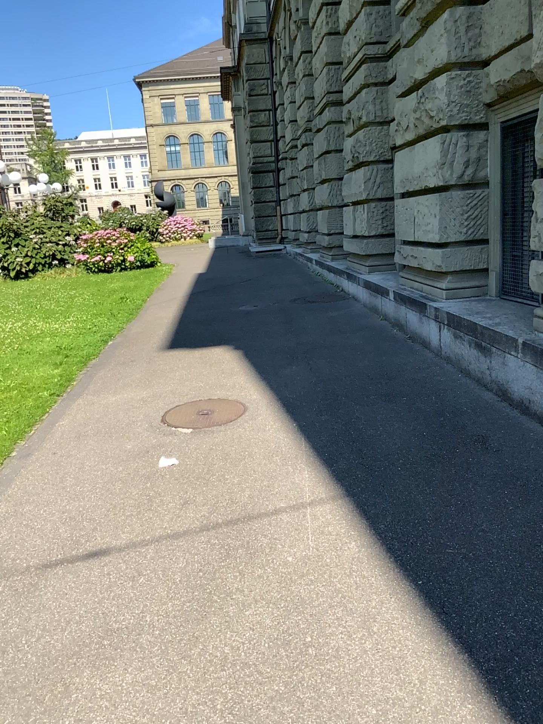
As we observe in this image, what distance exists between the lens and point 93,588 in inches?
101

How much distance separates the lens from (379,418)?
4203 mm

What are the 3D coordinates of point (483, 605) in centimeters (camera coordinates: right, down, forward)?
(78, 92, 221)

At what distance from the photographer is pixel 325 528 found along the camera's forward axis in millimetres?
2885

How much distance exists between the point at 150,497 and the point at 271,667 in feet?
5.00

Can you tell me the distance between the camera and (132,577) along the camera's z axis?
2.64m

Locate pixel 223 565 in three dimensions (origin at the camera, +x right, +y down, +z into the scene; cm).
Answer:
(-21, 94, 266)

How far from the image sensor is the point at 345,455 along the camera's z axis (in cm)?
368

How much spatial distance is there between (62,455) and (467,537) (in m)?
2.73

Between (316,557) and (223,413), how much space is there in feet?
7.05

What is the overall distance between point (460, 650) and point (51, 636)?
1506mm

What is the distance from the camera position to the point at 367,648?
2082 mm

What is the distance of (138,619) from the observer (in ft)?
7.72

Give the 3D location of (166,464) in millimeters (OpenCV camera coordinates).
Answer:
(-658, 699, 3824)

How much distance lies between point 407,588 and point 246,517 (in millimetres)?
977

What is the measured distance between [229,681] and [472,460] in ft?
6.42

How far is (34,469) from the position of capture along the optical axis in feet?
13.0

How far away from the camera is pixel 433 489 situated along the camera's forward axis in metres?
3.12
